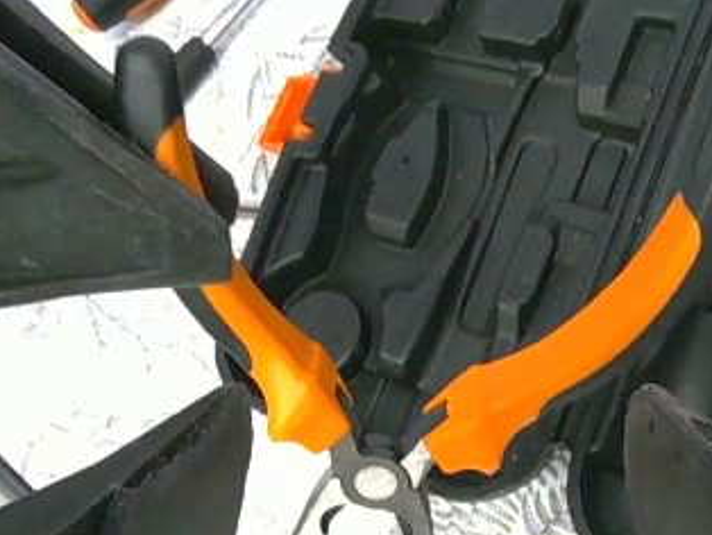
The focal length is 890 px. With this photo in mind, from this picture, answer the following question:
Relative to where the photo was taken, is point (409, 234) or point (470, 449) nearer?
point (470, 449)

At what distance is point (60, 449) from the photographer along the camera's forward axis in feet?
1.353

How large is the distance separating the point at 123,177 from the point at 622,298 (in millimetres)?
98

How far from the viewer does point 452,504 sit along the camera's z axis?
1.052 ft

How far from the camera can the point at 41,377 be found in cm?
43.2

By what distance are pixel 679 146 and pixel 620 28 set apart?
0.057 meters

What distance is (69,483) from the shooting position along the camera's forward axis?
0.104m

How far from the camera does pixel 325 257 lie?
36.3cm

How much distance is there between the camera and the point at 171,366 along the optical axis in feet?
1.312

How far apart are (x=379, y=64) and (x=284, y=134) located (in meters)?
0.055

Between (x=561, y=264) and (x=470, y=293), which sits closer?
(x=561, y=264)

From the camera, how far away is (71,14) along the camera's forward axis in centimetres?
50.9

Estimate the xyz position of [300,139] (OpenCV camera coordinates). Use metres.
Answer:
(-0.022, -0.051, 0.364)

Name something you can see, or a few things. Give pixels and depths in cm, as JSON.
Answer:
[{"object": "pliers", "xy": [579, 343], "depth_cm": 18.0}]

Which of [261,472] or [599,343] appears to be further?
[261,472]

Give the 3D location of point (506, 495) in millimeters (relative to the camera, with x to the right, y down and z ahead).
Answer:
(54, 82, 312)

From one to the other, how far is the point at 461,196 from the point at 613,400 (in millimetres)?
108

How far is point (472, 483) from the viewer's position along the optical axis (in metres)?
0.287
